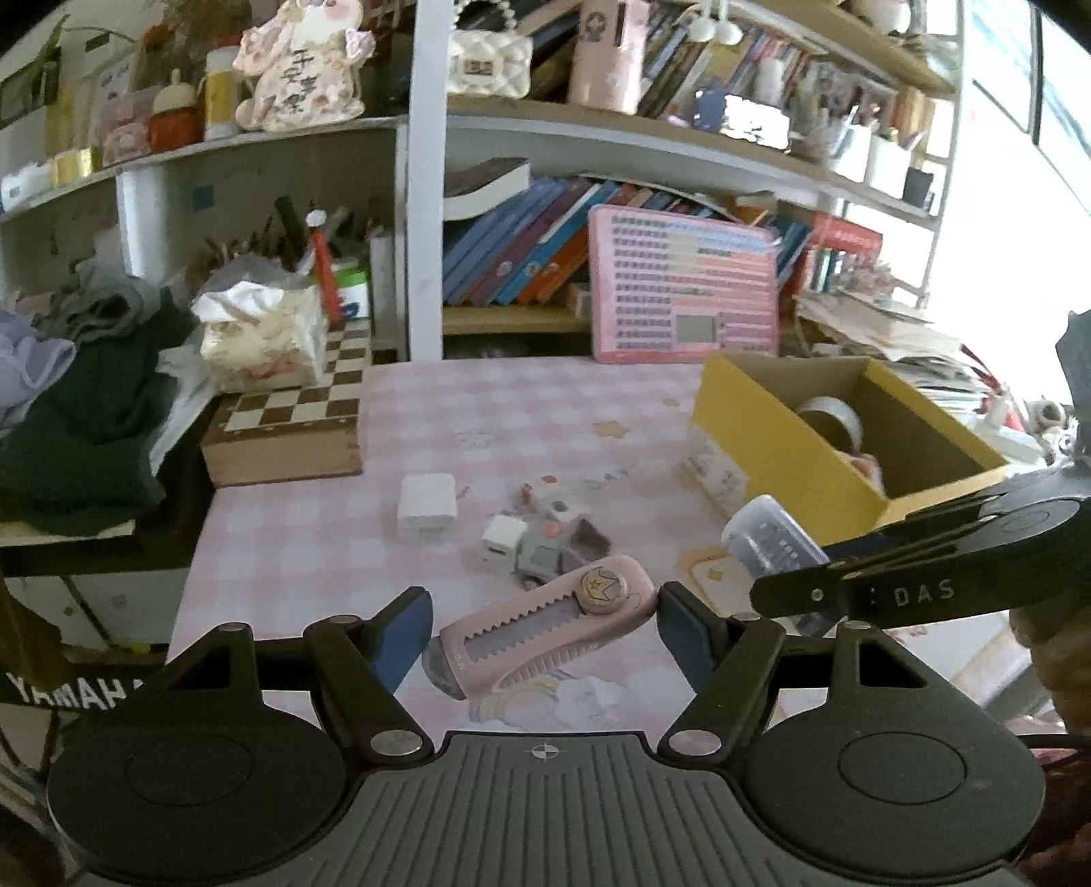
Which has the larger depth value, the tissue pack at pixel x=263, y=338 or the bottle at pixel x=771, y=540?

The tissue pack

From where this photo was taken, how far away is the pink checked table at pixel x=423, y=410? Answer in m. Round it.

0.52 m

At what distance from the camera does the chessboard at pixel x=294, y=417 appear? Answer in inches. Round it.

16 in

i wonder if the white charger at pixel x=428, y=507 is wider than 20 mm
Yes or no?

Yes

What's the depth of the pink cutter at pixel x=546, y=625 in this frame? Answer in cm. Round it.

14 cm

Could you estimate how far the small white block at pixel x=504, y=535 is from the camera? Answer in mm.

346 mm

